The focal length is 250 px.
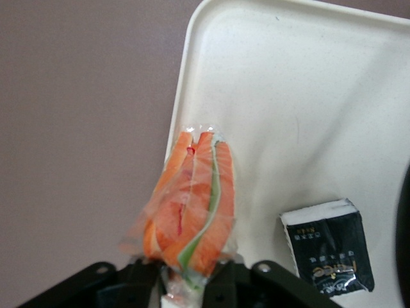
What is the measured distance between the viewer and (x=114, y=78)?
0.193 m

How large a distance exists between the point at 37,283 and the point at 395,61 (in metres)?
0.373

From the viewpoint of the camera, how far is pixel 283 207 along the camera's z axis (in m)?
0.204

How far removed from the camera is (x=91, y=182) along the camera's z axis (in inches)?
8.54

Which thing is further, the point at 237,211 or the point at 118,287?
the point at 237,211

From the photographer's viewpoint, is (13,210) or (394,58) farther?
(13,210)

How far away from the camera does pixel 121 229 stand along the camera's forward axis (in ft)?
0.741

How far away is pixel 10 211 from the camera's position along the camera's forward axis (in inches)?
9.19

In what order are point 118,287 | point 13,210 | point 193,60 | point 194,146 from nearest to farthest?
point 118,287 → point 194,146 → point 193,60 → point 13,210

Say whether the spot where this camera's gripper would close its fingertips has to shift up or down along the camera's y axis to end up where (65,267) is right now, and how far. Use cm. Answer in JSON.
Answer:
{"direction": "down", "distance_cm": 5.9}

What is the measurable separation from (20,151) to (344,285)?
289 mm

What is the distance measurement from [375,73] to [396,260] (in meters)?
0.155

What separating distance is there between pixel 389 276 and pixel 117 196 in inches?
9.69

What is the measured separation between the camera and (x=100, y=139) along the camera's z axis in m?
0.207

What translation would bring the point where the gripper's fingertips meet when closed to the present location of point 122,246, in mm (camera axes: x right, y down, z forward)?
(-68, 31, 71)

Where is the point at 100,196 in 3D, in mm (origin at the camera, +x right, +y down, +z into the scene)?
(-95, 38, 220)

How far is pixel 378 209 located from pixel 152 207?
0.182 metres

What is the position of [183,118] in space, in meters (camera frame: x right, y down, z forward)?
(-0.019, -0.028, 0.193)

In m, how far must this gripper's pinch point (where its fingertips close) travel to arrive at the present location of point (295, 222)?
0.079

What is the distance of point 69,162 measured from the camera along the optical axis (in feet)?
0.703

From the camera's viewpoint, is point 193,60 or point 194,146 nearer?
point 194,146

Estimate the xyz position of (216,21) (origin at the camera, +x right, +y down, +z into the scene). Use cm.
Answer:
(0.6, -9.4, 17.4)

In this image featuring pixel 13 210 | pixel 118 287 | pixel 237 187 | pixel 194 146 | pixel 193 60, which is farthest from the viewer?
pixel 13 210

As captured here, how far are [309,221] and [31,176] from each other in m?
0.239

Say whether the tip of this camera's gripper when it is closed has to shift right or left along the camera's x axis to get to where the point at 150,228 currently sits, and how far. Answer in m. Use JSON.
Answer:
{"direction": "left", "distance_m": 0.017}

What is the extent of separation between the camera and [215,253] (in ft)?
0.368

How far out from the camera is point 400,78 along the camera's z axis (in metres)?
0.172
